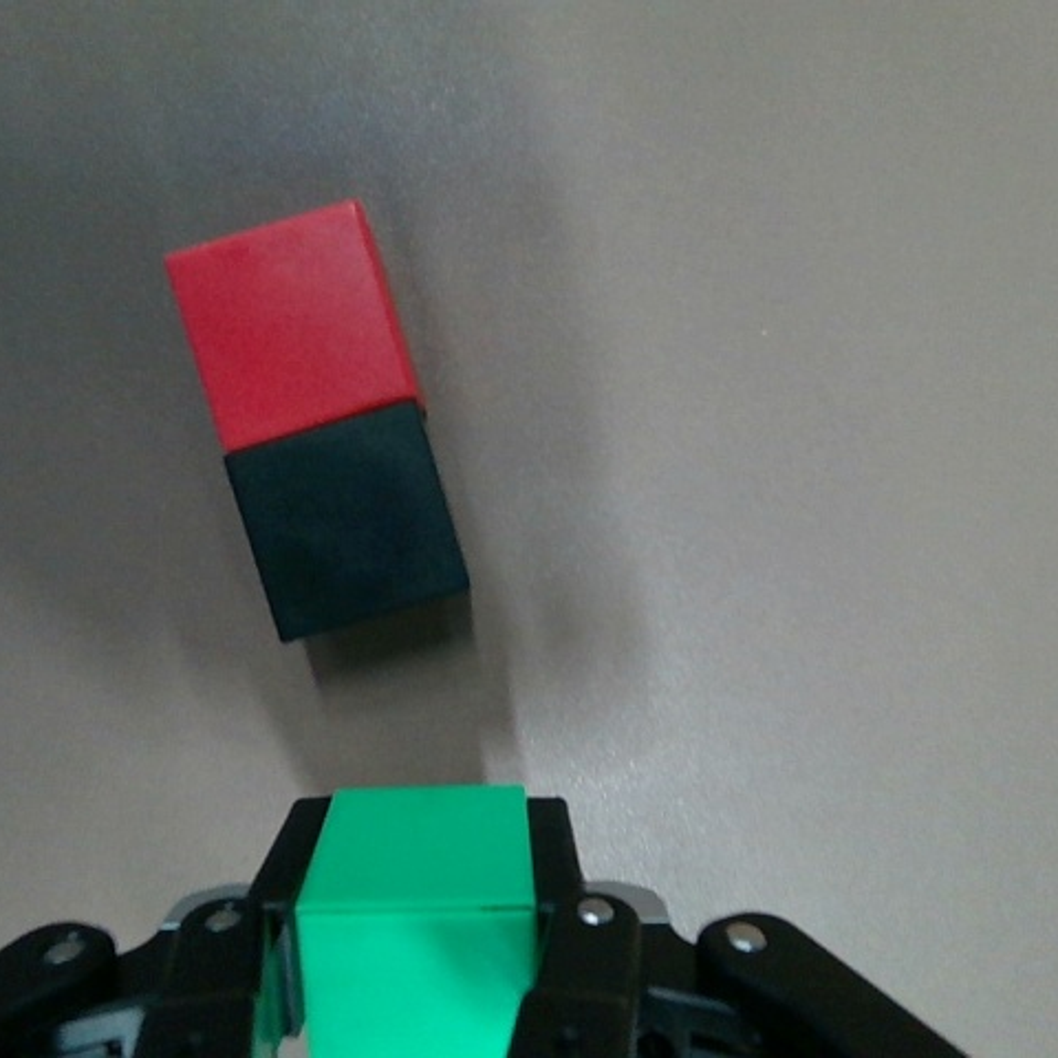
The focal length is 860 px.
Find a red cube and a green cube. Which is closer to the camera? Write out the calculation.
Red cube: pixel (294, 316), depth ≈ 14.1 cm
Green cube: pixel (415, 918), depth ≈ 11.6 cm
Depths: 11.6 < 14.1
Closer to the camera: green cube
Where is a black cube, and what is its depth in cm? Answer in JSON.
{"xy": [347, 523], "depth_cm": 14.4}
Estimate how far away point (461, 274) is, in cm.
17.7
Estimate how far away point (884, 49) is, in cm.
17.8
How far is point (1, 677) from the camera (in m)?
0.18
